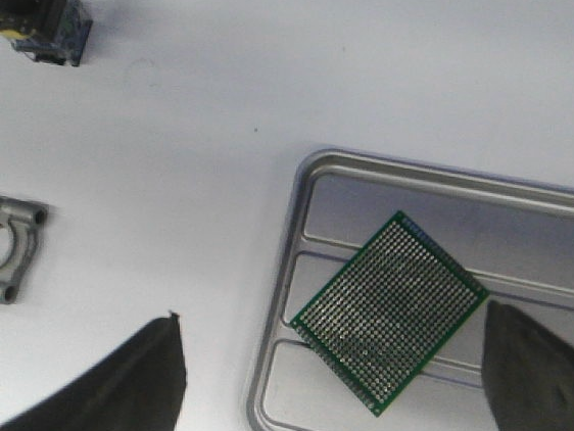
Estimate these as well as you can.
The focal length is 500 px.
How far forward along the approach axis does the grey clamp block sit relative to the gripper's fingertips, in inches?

~5.7 inches

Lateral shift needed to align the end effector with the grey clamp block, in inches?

left 6.1 inches

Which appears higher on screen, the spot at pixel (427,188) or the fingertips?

the spot at pixel (427,188)

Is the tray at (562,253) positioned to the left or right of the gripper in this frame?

right

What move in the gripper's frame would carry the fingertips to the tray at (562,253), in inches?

right 4.4 inches, down 1.3 inches and forward 4.7 inches

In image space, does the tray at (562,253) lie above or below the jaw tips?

above

